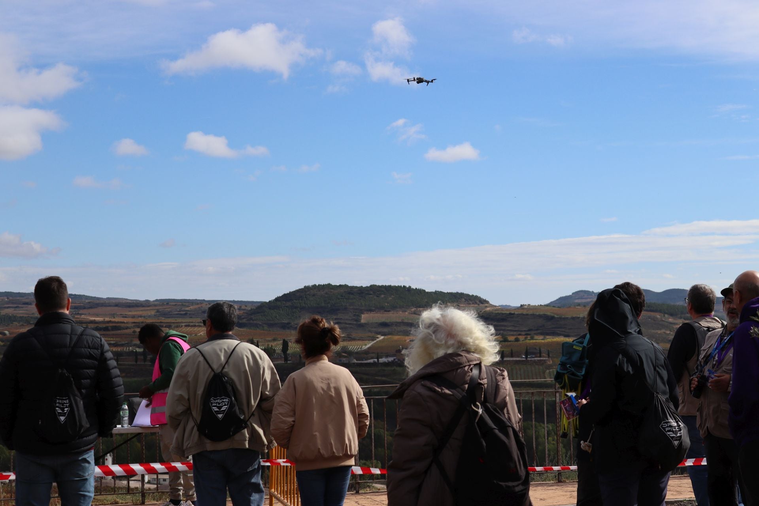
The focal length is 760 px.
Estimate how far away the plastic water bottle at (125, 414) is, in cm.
713.5
